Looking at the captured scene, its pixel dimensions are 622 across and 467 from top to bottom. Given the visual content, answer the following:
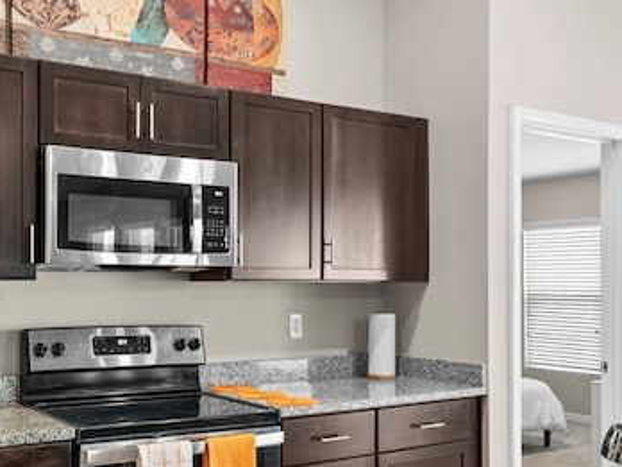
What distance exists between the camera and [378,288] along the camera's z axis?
390cm

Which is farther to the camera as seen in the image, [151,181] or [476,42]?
[476,42]

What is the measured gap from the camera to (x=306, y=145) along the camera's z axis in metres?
3.31

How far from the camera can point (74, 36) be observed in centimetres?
294

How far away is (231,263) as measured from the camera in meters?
2.99

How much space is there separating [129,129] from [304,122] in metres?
0.82

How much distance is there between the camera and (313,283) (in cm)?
366

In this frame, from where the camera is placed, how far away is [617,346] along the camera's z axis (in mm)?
3966

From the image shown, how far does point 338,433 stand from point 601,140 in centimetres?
205

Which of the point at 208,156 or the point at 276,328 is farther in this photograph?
the point at 276,328

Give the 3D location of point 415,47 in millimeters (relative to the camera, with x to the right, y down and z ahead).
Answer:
(485, -874, 3830)

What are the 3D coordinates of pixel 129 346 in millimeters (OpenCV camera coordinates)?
(-720, 447, 3024)

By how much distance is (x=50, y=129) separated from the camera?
2.62 meters

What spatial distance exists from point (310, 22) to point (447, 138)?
0.85 metres

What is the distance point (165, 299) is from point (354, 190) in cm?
96

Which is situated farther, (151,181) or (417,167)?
(417,167)

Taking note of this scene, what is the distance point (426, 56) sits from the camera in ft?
12.4

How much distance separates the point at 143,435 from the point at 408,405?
1.20 meters

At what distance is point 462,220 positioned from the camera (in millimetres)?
3548

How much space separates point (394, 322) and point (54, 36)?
194cm

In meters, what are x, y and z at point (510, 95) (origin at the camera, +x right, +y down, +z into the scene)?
(0.85, -0.59, 3.54)
